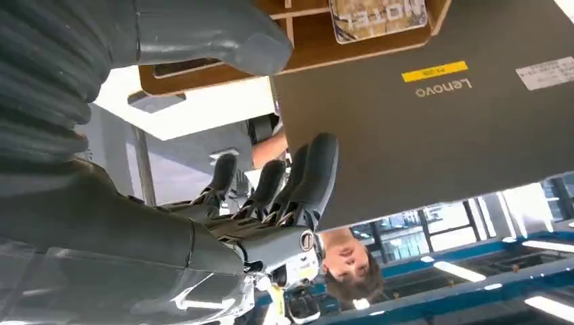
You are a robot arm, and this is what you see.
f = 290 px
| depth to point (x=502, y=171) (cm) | 24.3 |
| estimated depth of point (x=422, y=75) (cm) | 27.2 |
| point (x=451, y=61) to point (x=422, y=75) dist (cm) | 3.3 |
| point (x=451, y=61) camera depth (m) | 0.275 |
